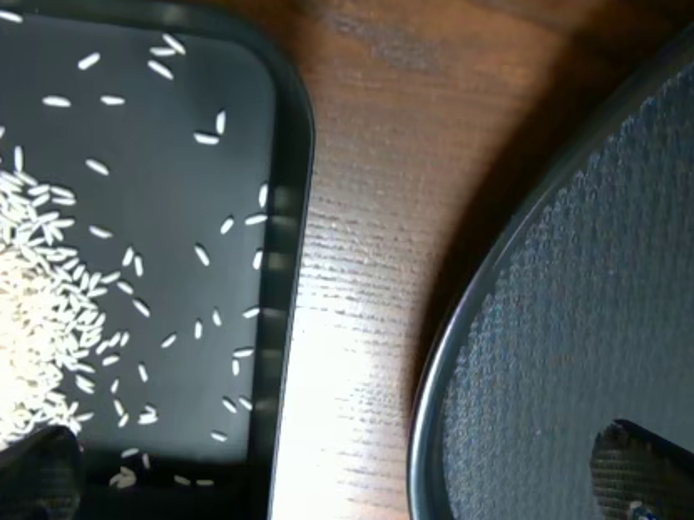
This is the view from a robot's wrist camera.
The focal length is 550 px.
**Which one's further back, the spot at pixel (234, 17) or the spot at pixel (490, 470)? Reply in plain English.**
Between the spot at pixel (234, 17) and the spot at pixel (490, 470), the greater distance from the camera belongs to the spot at pixel (490, 470).

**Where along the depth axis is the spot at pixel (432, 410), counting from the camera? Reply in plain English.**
The camera is separated from the spot at pixel (432, 410) by 175 millimeters.

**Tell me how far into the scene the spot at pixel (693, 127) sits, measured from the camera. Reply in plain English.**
From where the picture was taken, the spot at pixel (693, 127) is about 159 millimeters away.

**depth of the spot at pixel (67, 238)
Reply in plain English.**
From where the picture was taken, the spot at pixel (67, 238) is about 159 millimeters away.

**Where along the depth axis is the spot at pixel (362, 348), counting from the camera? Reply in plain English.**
From the lens, the spot at pixel (362, 348) is about 189 millimeters away.

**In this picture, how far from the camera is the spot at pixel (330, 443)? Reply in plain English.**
Seen from the camera, the spot at pixel (330, 443) lies at a depth of 208 millimeters.

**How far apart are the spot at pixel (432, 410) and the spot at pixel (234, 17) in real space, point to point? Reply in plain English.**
A straight line from the spot at pixel (432, 410) to the spot at pixel (234, 17) would be 129 millimeters long.

